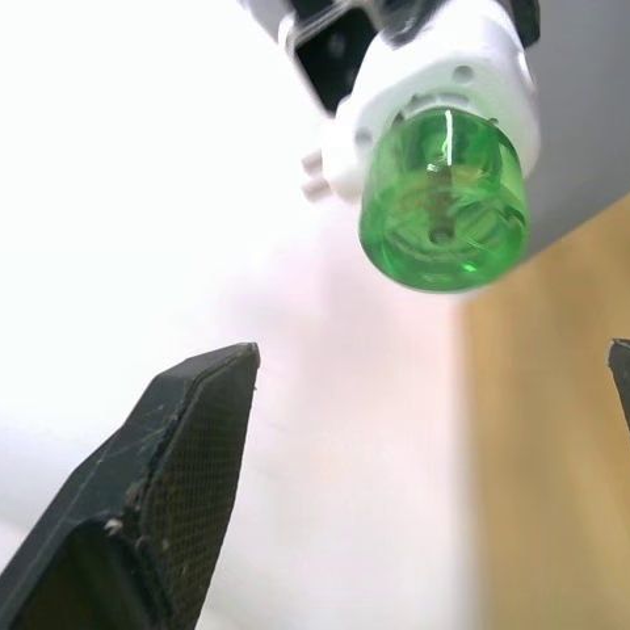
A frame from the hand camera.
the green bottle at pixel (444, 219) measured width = 1.6 inches
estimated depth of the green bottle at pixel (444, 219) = 5.1 inches
